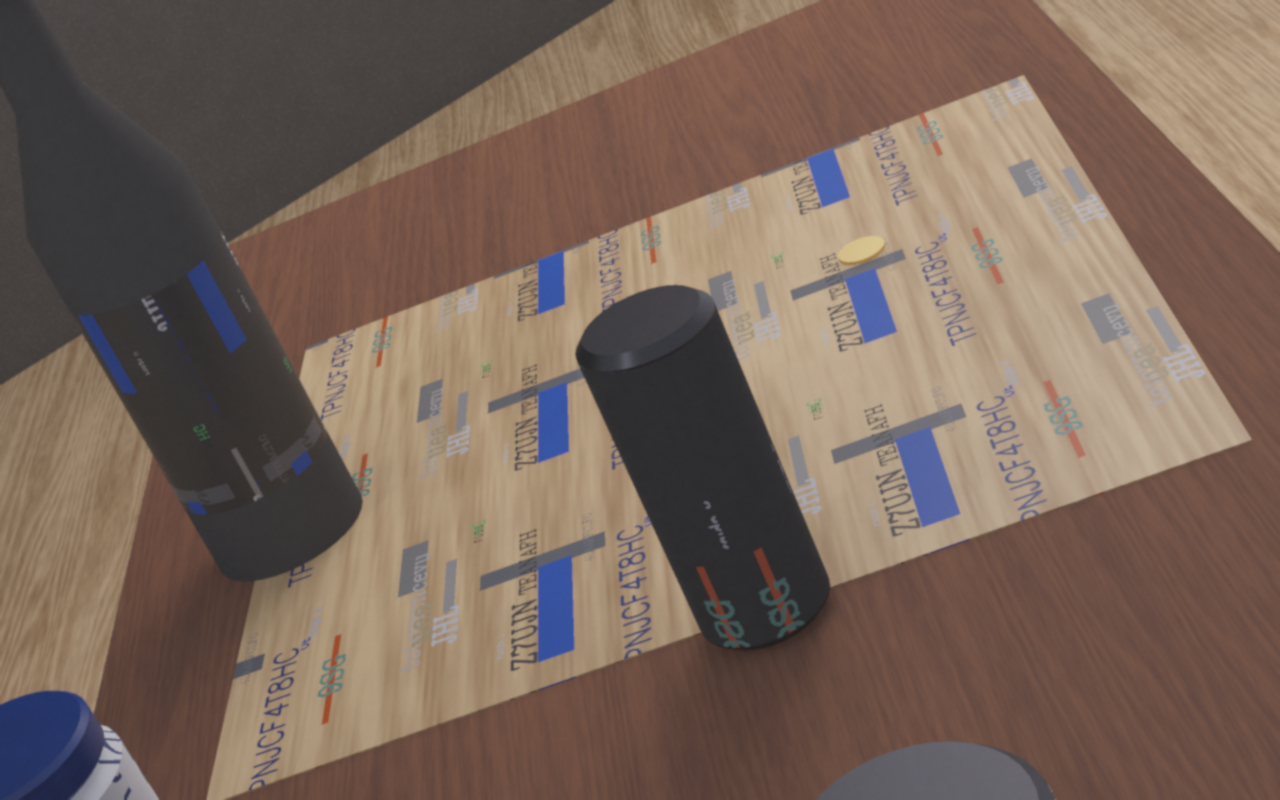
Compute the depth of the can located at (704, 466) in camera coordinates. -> Looks like 737 millimetres.
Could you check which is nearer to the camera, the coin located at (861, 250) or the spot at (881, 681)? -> Looks like the spot at (881, 681).
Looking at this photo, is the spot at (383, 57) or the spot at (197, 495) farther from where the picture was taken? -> Probably the spot at (383, 57).
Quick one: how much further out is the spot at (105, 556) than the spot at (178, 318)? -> Depth difference is 1617 millimetres.
